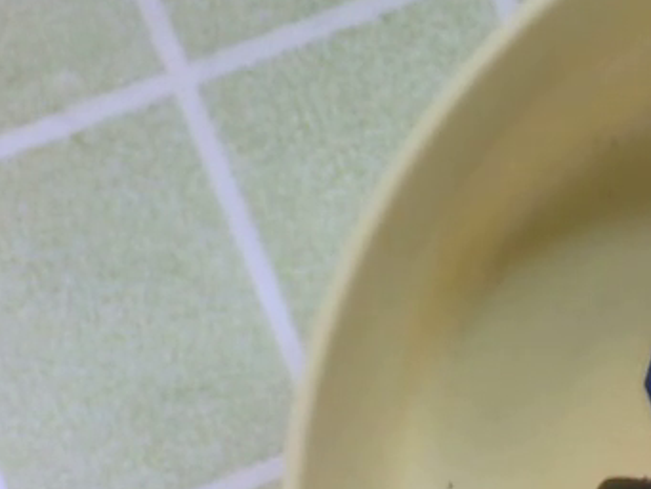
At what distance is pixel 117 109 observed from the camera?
0.174 meters

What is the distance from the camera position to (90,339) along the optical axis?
0.568 ft

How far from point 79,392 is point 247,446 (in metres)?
0.026

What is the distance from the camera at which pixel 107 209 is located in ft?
0.569

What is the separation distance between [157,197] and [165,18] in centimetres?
2.6

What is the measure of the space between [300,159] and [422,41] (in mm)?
25

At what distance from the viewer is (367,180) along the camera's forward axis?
6.72 inches

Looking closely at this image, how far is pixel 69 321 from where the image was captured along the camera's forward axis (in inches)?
6.82

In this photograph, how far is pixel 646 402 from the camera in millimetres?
167

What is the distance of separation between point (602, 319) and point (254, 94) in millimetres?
61

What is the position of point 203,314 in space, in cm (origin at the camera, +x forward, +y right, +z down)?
(17.2, -1.8, 1.0)

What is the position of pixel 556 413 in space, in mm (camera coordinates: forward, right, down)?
(168, 34, 25)

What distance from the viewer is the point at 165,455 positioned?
0.172 metres

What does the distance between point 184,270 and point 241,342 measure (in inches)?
0.53

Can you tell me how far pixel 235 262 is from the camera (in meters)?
0.172

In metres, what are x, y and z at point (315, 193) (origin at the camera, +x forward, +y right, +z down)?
(0.172, -0.001, -0.007)

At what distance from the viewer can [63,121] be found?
0.571 ft
